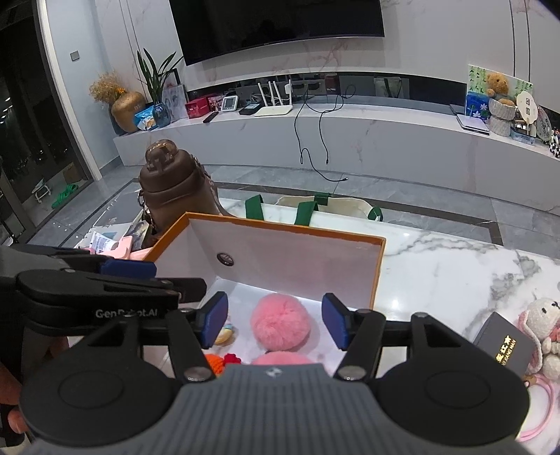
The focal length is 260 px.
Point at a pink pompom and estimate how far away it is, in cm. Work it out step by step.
Location: (281, 322)
Edges: (250, 323), (311, 321)
Span in pixels = sqrt((311 - 250)^2 + (323 - 321)^2) = 61 px
Actual span ≈ 6.1 cm
Distance from the camera = focal length * actual span / span in pixels = 260 * 6.1 / 61 = 26.0 cm
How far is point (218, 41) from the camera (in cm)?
118.6
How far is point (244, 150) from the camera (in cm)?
147.1
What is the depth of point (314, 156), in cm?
130.8
